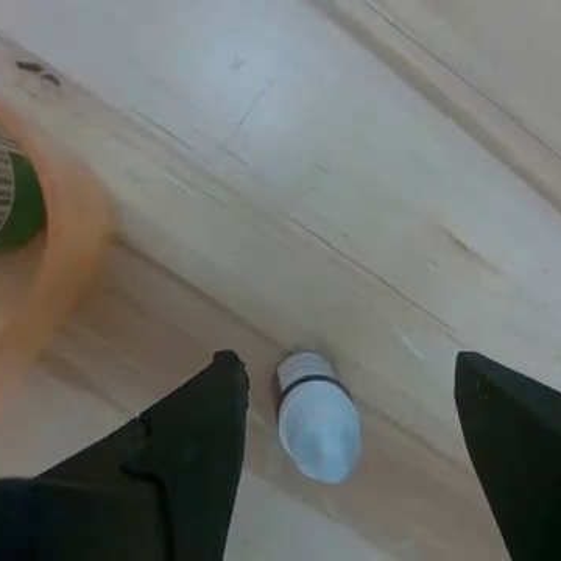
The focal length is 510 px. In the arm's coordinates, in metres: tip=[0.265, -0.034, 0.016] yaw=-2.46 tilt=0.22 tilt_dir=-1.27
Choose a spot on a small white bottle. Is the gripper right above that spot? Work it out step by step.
Small white bottle: pixel (315, 416)
Going straight down, the gripper lands at: (331, 331)
Offset right in the picture ≈ -0.008 m
Offset up in the picture ≈ -0.010 m
Picture right, in the arm's axes = (cos(yaw), sin(yaw)) = (cos(-2.46), sin(-2.46)) = (-0.777, -0.630)
Picture up, in the arm's axes = (-sin(yaw), cos(yaw)) = (0.630, -0.777)
Move = offset right * picture right + offset up * picture up = -0.008 * (-0.777, -0.630) + (-0.010) * (0.630, -0.777) = (0.000, 0.013) m
Target = tip + move = (0.265, -0.034) + (0.000, 0.013) = (0.265, -0.021) m
Length of the move = sqrt(0.000^2 + 0.013^2) = 0.013 m
Lined up (within 0.02 m)? 0.013 < 0.02, so yes
